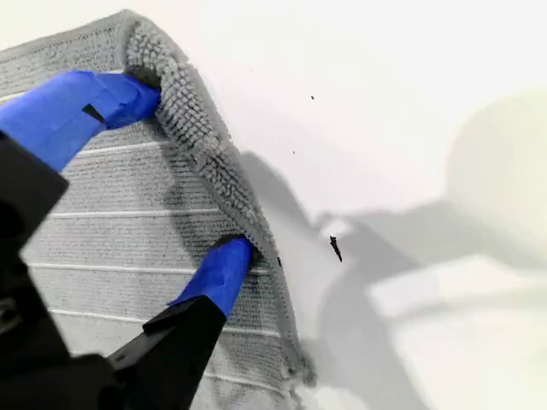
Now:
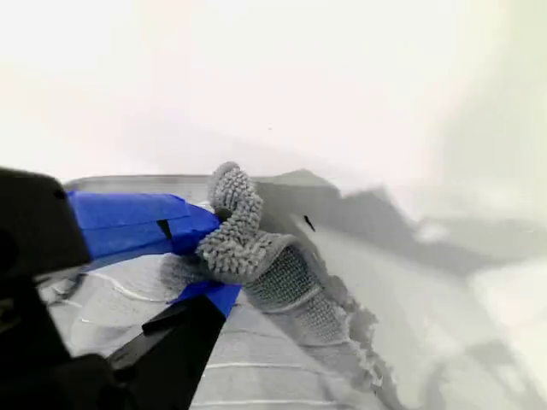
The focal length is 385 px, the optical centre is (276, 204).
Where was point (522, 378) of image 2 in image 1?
out of view
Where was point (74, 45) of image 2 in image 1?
out of view
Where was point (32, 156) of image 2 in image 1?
out of view
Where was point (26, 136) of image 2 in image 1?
out of view
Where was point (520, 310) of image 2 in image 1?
out of view
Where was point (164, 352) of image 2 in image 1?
on the gripper
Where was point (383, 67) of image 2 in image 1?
out of view
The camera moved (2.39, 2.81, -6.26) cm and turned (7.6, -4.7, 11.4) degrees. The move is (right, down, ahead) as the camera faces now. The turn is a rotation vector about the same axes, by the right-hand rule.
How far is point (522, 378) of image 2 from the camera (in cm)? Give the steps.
In image 1: out of view, so can't triangulate
Estimated depth: about 14.6 cm
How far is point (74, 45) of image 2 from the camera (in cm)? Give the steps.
In image 1: out of view, so can't triangulate
Estimated depth: about 19.5 cm
